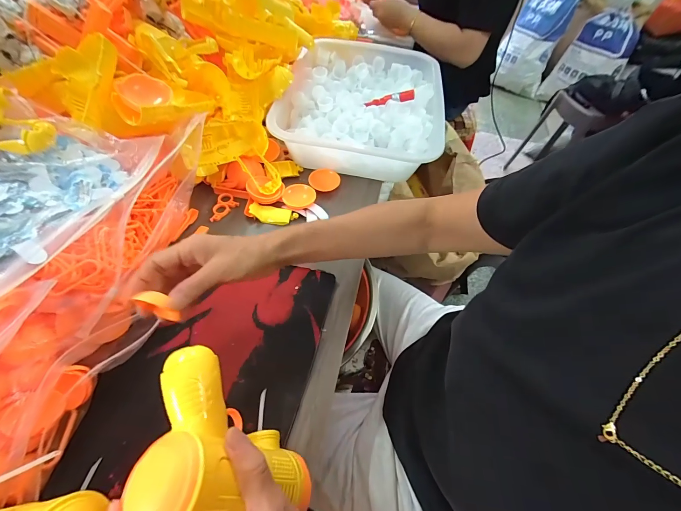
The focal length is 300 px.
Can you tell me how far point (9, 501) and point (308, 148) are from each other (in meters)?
0.504

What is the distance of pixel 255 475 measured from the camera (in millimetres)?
192

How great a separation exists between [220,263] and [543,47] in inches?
95.97

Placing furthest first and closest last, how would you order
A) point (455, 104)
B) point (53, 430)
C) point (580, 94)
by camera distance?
point (580, 94) → point (455, 104) → point (53, 430)

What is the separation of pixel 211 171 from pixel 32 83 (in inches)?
10.84

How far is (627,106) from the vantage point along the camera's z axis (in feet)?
3.947

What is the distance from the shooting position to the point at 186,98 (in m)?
0.473

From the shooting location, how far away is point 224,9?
53.7cm

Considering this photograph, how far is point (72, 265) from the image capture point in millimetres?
332

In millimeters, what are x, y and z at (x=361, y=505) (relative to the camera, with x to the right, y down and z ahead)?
(27, 321, 380)

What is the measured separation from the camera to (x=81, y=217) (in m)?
0.339

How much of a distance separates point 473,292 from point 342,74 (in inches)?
38.96

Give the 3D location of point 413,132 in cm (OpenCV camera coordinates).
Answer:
(13.3, -22.5, 54.2)

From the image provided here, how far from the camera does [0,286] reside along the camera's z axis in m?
0.271

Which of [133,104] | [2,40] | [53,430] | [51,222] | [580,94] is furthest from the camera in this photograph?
[580,94]

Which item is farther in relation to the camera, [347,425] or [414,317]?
[414,317]

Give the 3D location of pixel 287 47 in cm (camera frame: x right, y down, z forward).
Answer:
(-10.3, -40.2, 57.4)

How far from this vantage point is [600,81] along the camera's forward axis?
4.088ft

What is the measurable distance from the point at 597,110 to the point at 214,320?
1.597 m

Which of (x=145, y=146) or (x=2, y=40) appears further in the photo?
(x=2, y=40)

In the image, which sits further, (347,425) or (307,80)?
(307,80)

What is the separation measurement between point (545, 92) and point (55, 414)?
2662 mm

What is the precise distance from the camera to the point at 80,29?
48.4cm
